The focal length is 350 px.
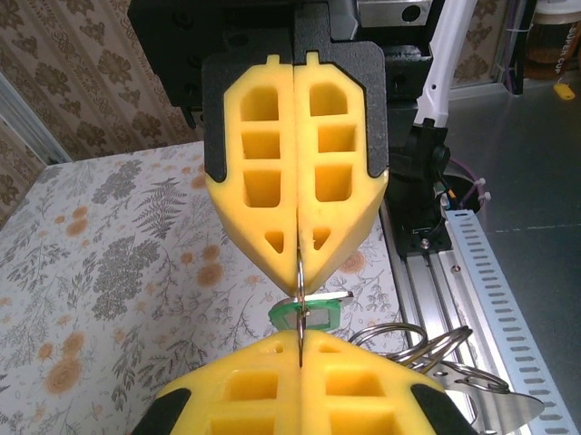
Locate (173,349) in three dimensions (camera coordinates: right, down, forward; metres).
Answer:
(-0.152, 0.167, 0.446)

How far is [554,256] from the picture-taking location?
0.44 meters

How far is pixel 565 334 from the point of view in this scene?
1.241 ft

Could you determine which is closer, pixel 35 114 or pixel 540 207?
pixel 540 207

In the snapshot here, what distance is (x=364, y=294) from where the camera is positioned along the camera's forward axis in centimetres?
45.1

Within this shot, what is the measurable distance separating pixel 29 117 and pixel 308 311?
0.93m

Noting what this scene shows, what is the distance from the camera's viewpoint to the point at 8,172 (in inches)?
29.44

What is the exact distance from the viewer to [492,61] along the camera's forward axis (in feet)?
2.26

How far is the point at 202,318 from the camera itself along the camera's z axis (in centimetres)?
46.8

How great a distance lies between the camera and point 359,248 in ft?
1.64

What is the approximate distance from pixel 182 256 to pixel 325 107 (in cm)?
48.7

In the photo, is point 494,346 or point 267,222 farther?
point 494,346

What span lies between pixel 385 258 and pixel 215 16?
41.8 centimetres

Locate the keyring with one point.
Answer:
(299, 288)

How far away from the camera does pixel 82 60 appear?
692 mm

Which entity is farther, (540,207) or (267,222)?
(540,207)

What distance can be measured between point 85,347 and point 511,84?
2.756 ft

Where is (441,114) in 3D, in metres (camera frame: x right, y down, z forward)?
(0.171, -0.120, 0.406)
